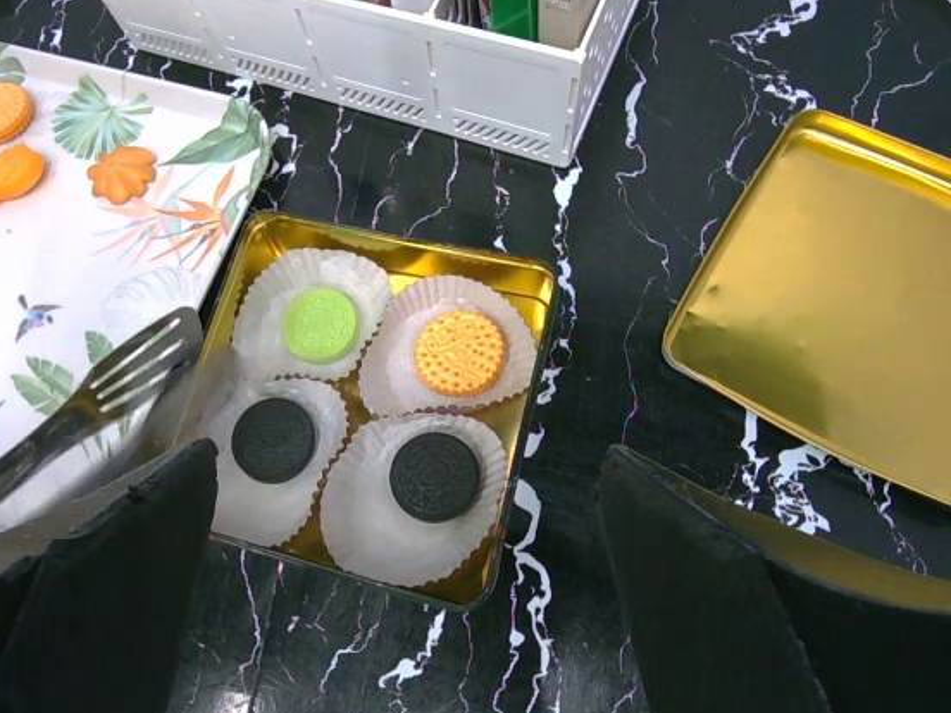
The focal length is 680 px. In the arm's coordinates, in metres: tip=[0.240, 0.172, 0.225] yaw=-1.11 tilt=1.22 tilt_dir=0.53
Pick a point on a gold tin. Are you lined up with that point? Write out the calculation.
Gold tin: at (810, 316)
Where the gripper would land if it went straight down: (471, 543)
Gap right in the picture: about 0.182 m
Gap up in the picture: about 0.115 m
Picture right, in the arm's axes = (cos(yaw), sin(yaw)) = (cos(-1.11), sin(-1.11)) = (0.445, -0.896)
Picture up, in the arm's axes = (-sin(yaw), cos(yaw)) = (0.896, 0.445)
Move = gap right * picture right + gap up * picture up = 0.182 * (0.445, -0.896) + 0.115 * (0.896, 0.445) = (0.184, -0.112) m
New position = tip + move = (0.240, 0.172) + (0.184, -0.112) = (0.424, 0.060) m
Length of the move = sqrt(0.184^2 + (-0.112)^2) = 0.215 m
Lined up (within 0.02 m)? 0.215 >= 0.02, so no
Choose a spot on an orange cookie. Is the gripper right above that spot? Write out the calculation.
Orange cookie: at (459, 348)
Where the gripper would land if it went straight down: (471, 543)
Gap right in the picture: about -0.004 m
Gap up in the picture: about 0.102 m
Picture right, in the arm's axes = (cos(yaw), sin(yaw)) = (cos(-1.11), sin(-1.11)) = (0.445, -0.896)
Picture up, in the arm's axes = (-sin(yaw), cos(yaw)) = (0.896, 0.445)
Move = gap right * picture right + gap up * picture up = -0.004 * (0.445, -0.896) + 0.102 * (0.896, 0.445) = (0.090, 0.049) m
New position = tip + move = (0.240, 0.172) + (0.090, 0.049) = (0.330, 0.221) m
Length of the move = sqrt(0.090^2 + 0.049^2) = 0.102 m
Lined up (within 0.02 m)? 0.102 >= 0.02, so no
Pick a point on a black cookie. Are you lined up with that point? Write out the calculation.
Black cookie: at (274, 431)
Where the gripper would land if it went straight down: (471, 543)
Gap right in the picture: about -0.103 m
Gap up in the picture: about 0.061 m
Picture right, in the arm's axes = (cos(yaw), sin(yaw)) = (cos(-1.11), sin(-1.11)) = (0.445, -0.896)
Picture up, in the arm's axes = (-sin(yaw), cos(yaw)) = (0.896, 0.445)
Move = gap right * picture right + gap up * picture up = -0.103 * (0.445, -0.896) + 0.061 * (0.896, 0.445) = (0.009, 0.119) m
New position = tip + move = (0.240, 0.172) + (0.009, 0.119) = (0.249, 0.291) m
Length of the move = sqrt(0.009^2 + 0.119^2) = 0.119 m
Lined up (within 0.02 m)? 0.119 >= 0.02, so no
